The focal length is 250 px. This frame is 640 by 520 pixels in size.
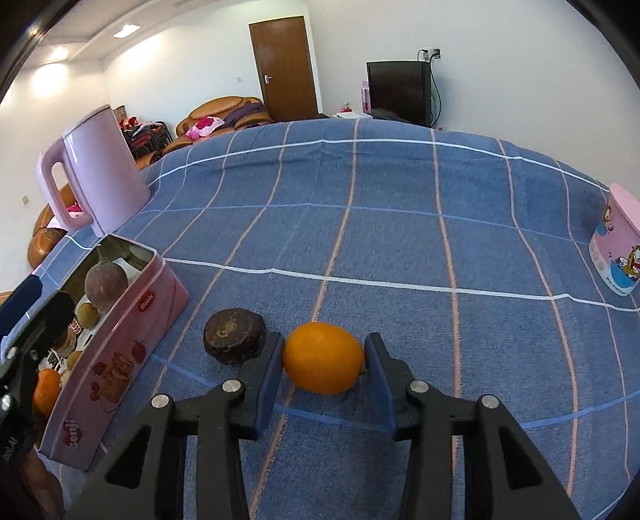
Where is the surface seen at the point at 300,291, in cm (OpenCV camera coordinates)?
(-1.5, 1.1, 16.6)

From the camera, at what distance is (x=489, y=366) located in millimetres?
110

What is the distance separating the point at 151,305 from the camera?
0.140 metres

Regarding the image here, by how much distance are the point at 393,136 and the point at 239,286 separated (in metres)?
0.220

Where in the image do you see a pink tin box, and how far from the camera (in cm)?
[132,347], 12.7 cm

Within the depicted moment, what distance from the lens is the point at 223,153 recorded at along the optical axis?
11.62 inches

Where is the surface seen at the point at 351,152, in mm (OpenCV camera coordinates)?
(31, -135, 245)

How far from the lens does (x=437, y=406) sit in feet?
0.206

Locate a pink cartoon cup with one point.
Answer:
(616,251)

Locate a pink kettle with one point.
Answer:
(94, 176)

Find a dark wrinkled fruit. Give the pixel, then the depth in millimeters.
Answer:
[234, 335], 124 millimeters

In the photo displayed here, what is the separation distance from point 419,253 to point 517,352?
0.338ft

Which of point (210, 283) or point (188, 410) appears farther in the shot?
point (210, 283)

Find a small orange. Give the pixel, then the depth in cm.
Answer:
(323, 357), 10.3 cm

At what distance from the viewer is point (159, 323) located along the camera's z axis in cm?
14.8

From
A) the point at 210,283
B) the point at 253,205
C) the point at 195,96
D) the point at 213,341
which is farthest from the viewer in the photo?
the point at 195,96

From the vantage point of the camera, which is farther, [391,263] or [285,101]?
[285,101]

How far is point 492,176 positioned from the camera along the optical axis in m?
0.199

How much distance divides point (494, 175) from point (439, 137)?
7.3cm

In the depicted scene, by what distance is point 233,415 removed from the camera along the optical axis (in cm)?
6.4

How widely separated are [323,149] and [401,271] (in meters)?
0.172

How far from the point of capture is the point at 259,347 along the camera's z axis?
13.0 cm
